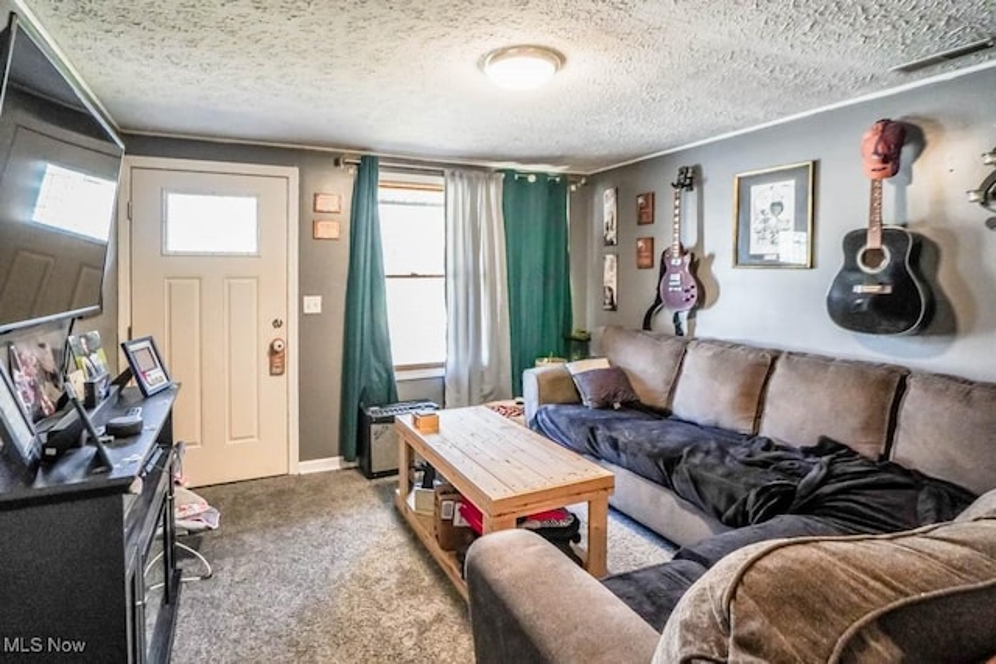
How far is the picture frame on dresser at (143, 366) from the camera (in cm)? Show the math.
Edge pixels: (135, 338), (158, 393)
Physical size ≈ 24.9 cm
Size in the image = sqrt((158 - 135)^2 + (393 - 338)^2) = 60 px
Focal length ≈ 560 px
Distance from the camera = focal length * physical size / size in the image = 560 * 24.9 / 60 = 232.4 cm
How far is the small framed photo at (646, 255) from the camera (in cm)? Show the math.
Edge pixels: (645, 237), (645, 269)
Physical size ≈ 23.7 cm
Size in the image = 269 - 237 = 32 px
Distance from the camera = focal length * physical size / size in the image = 560 * 23.7 / 32 = 414.8 cm
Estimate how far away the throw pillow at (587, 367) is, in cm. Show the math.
Edge pixels: (567, 369), (609, 360)
Physical size ≈ 29.2 cm
Size in the image = sqrt((609 - 567)^2 + (369 - 360)^2) = 43 px
Distance from the camera = focal length * physical size / size in the image = 560 * 29.2 / 43 = 380.3 cm
